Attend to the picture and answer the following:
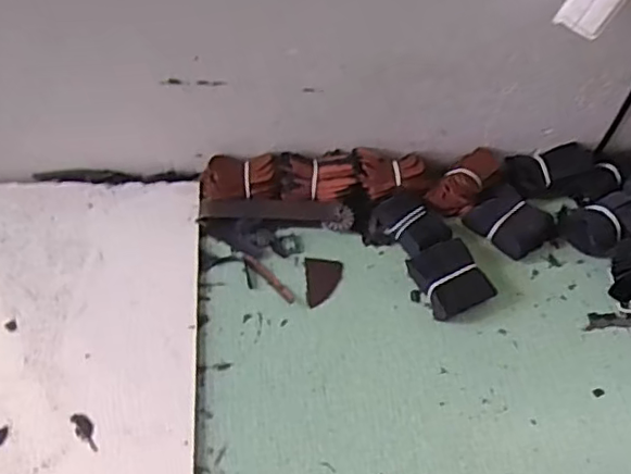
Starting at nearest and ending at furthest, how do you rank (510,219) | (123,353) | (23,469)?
(23,469), (123,353), (510,219)

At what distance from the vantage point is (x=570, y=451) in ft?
1.783

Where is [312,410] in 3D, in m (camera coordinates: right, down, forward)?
(-0.003, 0.150, 0.553)

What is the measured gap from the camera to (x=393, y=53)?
1.840 feet

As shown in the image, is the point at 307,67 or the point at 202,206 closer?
the point at 307,67

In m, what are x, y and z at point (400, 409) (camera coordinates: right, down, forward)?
(0.074, 0.151, 0.556)

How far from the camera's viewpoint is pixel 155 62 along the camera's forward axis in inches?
21.50

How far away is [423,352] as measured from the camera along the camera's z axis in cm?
58.5

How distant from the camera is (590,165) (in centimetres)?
66.5

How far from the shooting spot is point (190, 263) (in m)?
0.620

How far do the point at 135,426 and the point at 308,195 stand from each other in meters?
0.270

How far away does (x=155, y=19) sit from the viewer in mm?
521

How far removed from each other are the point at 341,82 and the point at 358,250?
0.167 m

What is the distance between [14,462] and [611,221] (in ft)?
1.893

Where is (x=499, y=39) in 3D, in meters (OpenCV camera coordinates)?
(0.159, -0.171, 0.546)

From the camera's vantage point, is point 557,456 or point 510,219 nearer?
point 557,456

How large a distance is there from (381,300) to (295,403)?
0.129 m

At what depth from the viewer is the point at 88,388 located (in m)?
0.549

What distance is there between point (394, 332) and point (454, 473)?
0.134 meters

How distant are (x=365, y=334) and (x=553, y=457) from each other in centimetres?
19.4

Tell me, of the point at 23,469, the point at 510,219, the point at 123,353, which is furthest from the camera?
the point at 510,219

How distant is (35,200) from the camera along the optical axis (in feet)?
2.146
